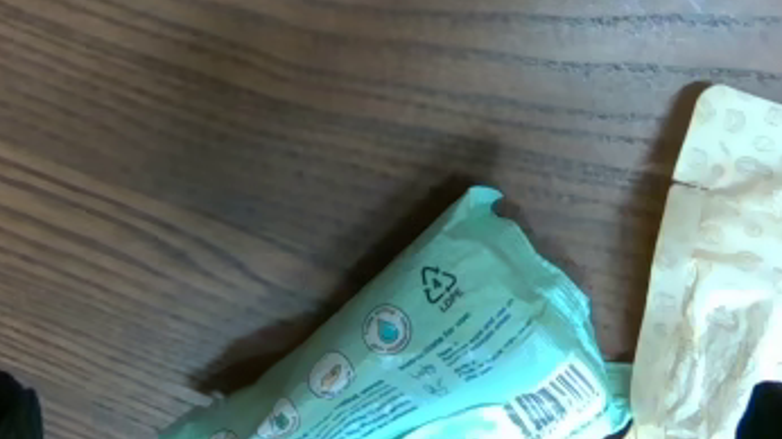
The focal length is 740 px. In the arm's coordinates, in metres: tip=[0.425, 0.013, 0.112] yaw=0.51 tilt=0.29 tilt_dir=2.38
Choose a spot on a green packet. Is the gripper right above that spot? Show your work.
Green packet: pixel (396, 390)
Going straight down, the gripper lands at: (411, 199)
Gap right in the image ≈ -0.002 m
Gap up in the image ≈ -0.046 m
Image right, in the arm's axes = (cos(yaw), sin(yaw)) = (cos(0.51), sin(0.51)) = (0.873, 0.488)
Image up, in the arm's axes = (-sin(yaw), cos(yaw)) = (-0.488, 0.873)
Move = gap right × image right + gap up × image up = -0.002 × (0.873, 0.488) + (-0.046) × (-0.488, 0.873) = (0.021, -0.041) m
New position = tip + move = (0.425, 0.013) + (0.021, -0.041) = (0.446, -0.028) m
Distance to move = √(0.021² + (-0.041)²) = 0.046 m
Lined up (within 0.02 m)? 0.046 ≥ 0.02, so no
